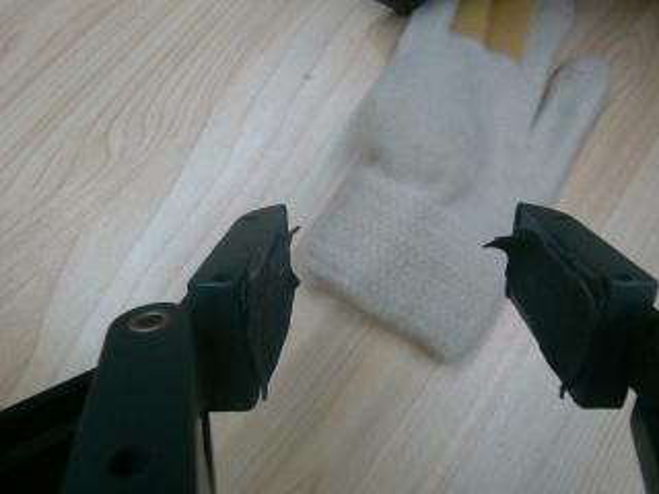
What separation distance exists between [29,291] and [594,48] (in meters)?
0.283

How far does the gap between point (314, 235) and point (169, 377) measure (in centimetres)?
12.5

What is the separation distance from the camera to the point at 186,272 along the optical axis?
0.187 metres

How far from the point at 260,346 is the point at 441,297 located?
10.2 cm

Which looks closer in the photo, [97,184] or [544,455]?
[544,455]

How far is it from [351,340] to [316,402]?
0.087 feet

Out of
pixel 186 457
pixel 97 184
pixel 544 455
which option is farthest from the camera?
pixel 97 184

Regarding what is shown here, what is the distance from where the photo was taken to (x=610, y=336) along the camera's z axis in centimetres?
7.2

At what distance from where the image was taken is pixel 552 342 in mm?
86

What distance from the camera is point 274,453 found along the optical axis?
0.166 m

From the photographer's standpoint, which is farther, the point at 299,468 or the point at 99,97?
the point at 99,97

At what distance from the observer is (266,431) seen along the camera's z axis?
168 millimetres

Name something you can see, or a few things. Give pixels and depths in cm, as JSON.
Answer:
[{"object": "cuff", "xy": [419, 289], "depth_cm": 16.9}]

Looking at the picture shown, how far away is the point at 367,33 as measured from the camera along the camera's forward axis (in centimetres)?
22.1

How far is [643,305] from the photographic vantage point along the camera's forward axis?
70 millimetres

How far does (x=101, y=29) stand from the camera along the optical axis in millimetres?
224

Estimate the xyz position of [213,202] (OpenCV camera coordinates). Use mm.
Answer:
(-49, -19, 196)

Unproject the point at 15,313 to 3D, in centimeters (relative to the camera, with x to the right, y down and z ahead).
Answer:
(-12.1, 2.6, 18.4)
